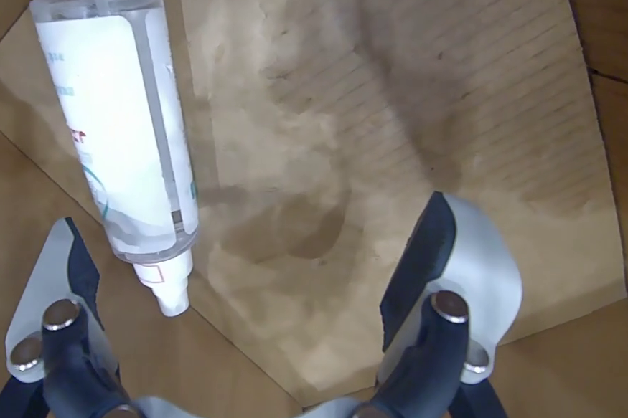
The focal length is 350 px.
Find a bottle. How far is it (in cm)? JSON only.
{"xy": [106, 49], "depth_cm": 10.3}
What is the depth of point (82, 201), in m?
0.171
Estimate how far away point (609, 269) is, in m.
0.174
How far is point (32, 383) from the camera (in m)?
0.075
